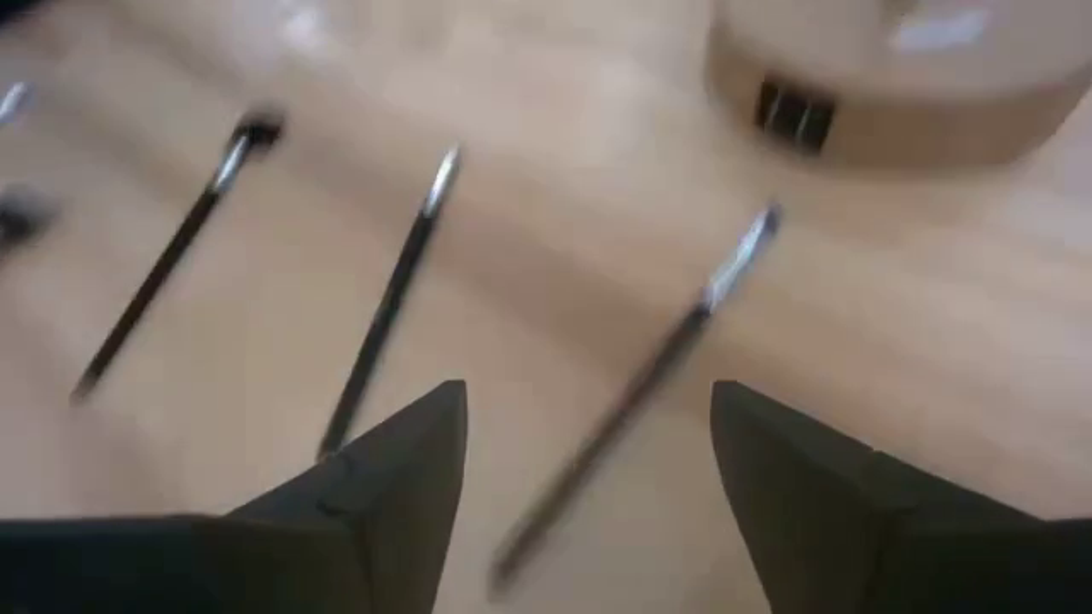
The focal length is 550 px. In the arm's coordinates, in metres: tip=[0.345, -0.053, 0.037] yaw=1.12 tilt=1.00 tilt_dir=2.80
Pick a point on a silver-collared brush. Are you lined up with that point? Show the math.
Silver-collared brush: pixel (632, 401)
Spot straight below the gripper: (612, 493)
Offset right in the picture: about 0.008 m
Offset up in the picture: about 0.027 m
Picture right, in the arm's axes = (cos(yaw), sin(yaw)) = (cos(1.12), sin(1.12)) = (0.436, 0.900)
Picture up, in the arm's axes = (-sin(yaw), cos(yaw)) = (-0.900, 0.436)
Move = offset right * picture right + offset up * picture up = 0.008 * (0.436, 0.900) + 0.027 * (-0.900, 0.436) = (-0.021, 0.019) m
Goal = tip + move = (0.345, -0.053) + (-0.021, 0.019) = (0.324, -0.034) m
Distance to move = sqrt((-0.021)^2 + 0.019^2) = 0.028 m
Lined up (within 0.02 m)? 0.028 >= 0.02, so no
